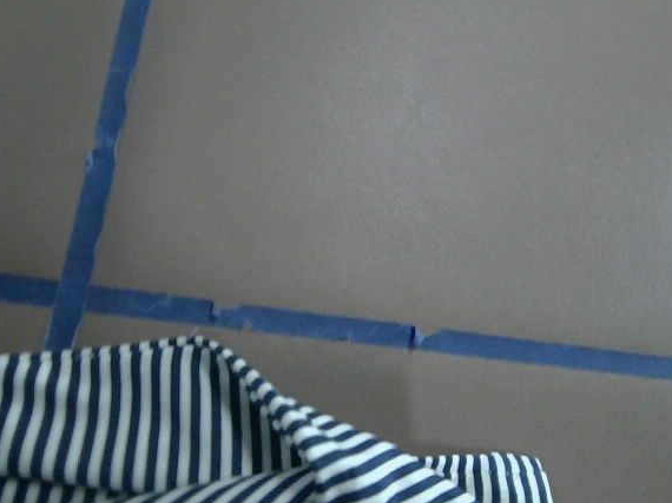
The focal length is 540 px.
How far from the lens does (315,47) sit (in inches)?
9.72

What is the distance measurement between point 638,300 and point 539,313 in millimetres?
52

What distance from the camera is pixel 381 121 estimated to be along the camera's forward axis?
24.3 cm

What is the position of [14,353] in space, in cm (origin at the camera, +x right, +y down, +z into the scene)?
(-10.8, 3.4, 18.5)

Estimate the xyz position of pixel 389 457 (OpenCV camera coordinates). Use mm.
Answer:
(17, 66, 173)

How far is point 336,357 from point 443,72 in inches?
5.70

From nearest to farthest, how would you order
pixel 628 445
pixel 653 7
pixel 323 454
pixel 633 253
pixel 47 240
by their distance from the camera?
1. pixel 323 454
2. pixel 47 240
3. pixel 628 445
4. pixel 633 253
5. pixel 653 7

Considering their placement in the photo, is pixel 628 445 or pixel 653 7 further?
pixel 653 7

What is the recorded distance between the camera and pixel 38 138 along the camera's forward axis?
0.683 feet

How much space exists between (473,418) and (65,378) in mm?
147

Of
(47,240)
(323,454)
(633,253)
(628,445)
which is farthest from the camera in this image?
(633,253)

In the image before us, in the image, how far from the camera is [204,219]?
21.3 cm

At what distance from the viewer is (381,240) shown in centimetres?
22.6

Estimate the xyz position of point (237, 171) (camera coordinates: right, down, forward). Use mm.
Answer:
(-40, -32, 221)

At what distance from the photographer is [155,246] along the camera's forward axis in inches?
8.08

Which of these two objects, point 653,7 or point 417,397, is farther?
point 653,7

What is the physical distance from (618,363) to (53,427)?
0.218 meters

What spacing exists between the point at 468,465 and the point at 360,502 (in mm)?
56

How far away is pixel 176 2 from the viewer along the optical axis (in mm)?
238

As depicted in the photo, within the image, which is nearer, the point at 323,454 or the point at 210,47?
the point at 323,454

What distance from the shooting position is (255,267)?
21.1cm

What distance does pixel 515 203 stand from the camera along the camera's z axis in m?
0.245

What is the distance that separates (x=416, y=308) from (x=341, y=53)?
0.396ft
